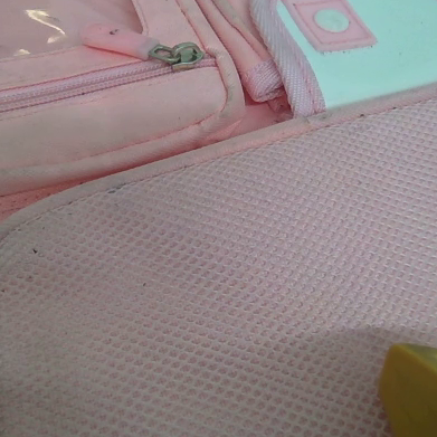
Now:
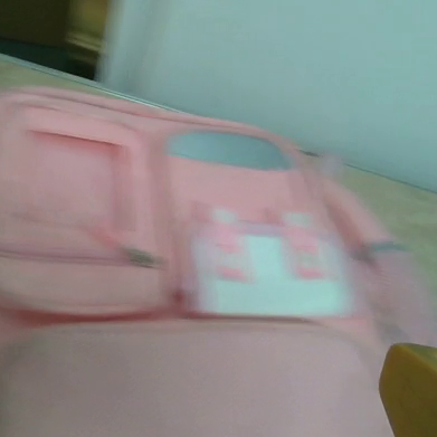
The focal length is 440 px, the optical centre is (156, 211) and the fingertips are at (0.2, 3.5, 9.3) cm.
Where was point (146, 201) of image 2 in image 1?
out of view
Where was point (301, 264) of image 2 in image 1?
out of view
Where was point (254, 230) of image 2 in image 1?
out of view
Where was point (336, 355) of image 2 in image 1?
out of view
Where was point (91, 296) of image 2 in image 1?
[111, 135]
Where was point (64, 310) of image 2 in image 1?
[71, 168]
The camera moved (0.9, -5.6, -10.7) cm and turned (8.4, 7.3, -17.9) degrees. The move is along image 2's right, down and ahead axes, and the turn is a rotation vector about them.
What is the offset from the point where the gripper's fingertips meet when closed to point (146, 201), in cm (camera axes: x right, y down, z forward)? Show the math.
In image 1: out of view, so can't triangulate
Estimated depth ≈ 28.9 cm
Right of the camera = (x - centre x) * depth / focal length = (146 - 156) * 28.9 / 440 = -0.7 cm
Down from the camera = (y - centre y) * depth / focal length = (201 - 211) * 28.9 / 440 = -0.7 cm
From the fingertips = (right, down, depth) - fingertips = (-0.7, -0.7, 28.9) - (0.2, 3.5, 9.3) = (-0.9, -4.2, 19.6) cm
Between the fingers? no
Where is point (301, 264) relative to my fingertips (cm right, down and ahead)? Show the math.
In image 1: out of view, so can't triangulate
Estimated depth ≈ 29.0 cm
Right of the camera = (x - centre x) * depth / focal length = (301 - 156) * 29.0 / 440 = 9.6 cm
Down from the camera = (y - centre y) * depth / focal length = (264 - 211) * 29.0 / 440 = 3.5 cm
From the fingertips = (right, down, depth) - fingertips = (9.6, 3.5, 29.0) - (0.2, 3.5, 9.3) = (9.4, 0.0, 19.7) cm
Between the fingers? no
